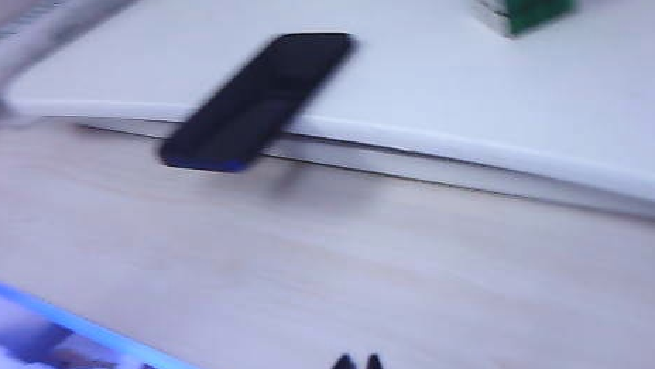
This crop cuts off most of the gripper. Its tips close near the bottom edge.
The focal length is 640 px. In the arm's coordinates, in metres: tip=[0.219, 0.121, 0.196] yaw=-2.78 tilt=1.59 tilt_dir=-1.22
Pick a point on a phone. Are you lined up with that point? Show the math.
Phone: at (227, 132)
Going straight down, the gripper lands: below the picture
Error right in the picture ≈ -0.161 m
Error up in the picture ≈ 0.306 m
Picture right, in the arm's axes = (cos(yaw), sin(yaw)) = (cos(-2.78), sin(-2.78)) = (-0.935, -0.354)
Picture up, in the arm's axes = (-sin(yaw), cos(yaw)) = (0.354, -0.935)
Move = error right * picture right + error up * picture up = -0.161 * (-0.935, -0.354) + 0.306 * (0.354, -0.935) = (0.259, -0.229) m
Target = tip + move = (0.219, 0.121) + (0.259, -0.229) = (0.478, -0.108) m
Length of the move = sqrt(0.259^2 + (-0.229)^2) = 0.346 m
Lined up (within 0.02 m)? 0.346 >= 0.02, so no
